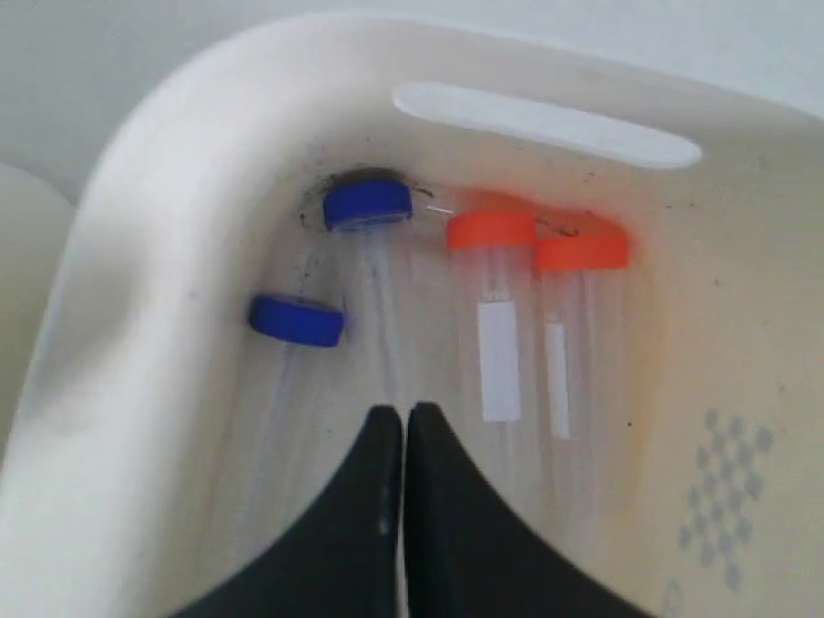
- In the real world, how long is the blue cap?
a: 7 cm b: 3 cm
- b
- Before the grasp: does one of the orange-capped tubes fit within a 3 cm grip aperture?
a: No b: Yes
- b
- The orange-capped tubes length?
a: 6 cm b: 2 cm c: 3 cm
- c
